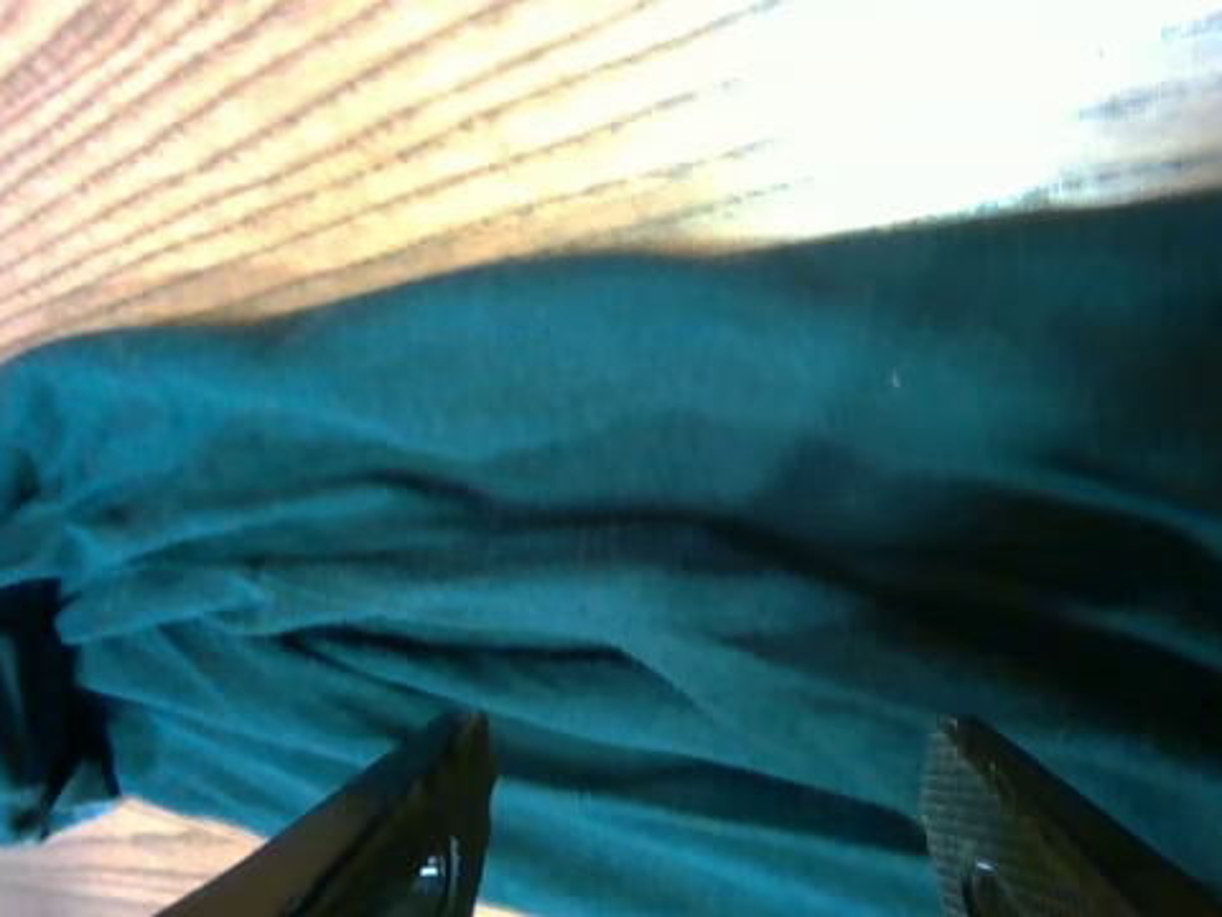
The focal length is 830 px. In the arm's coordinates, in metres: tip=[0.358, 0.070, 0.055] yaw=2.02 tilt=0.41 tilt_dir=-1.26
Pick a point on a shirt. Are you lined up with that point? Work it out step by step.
Shirt: pixel (790, 510)
Where the gripper would land: (845, 536)
Offset right in the image ≈ -0.011 m
Offset up in the image ≈ 0.003 m
Image right, in the arm's axes = (cos(yaw), sin(yaw)) = (cos(2.02), sin(2.02)) = (-0.434, 0.901)
Image up, in the arm's axes = (-sin(yaw), cos(yaw)) = (-0.901, -0.434)
Move = offset right × image right + offset up × image up = -0.011 × (-0.434, 0.901) + 0.003 × (-0.901, -0.434) = (0.002, -0.011) m
Goal = tip + move = (0.358, 0.070) + (0.002, -0.011) = (0.360, 0.059) m
Distance to move = √(0.002² + (-0.011)²) = 0.011 m
Lined up (within 0.02 m)? 0.011 < 0.02, so yes
